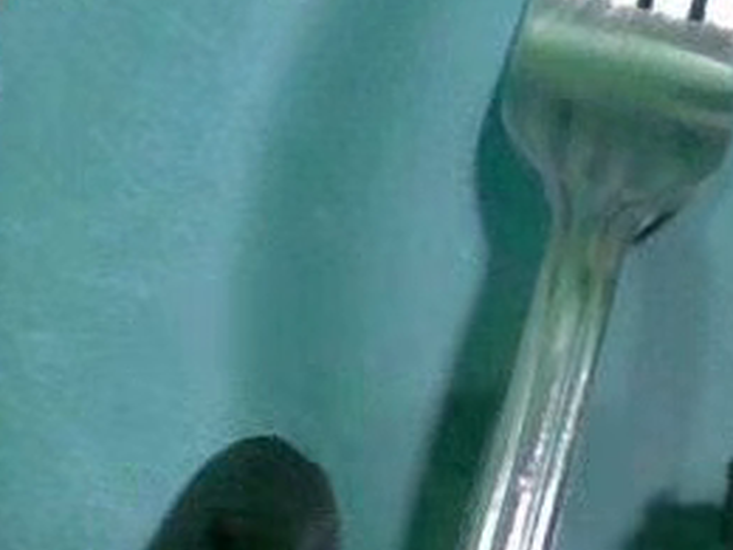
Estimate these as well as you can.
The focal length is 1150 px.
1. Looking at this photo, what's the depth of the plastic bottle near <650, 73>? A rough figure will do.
I don't see the plastic bottle anywhere in the frame.
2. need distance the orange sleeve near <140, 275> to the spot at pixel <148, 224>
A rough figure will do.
I don't see an orange sleeve.
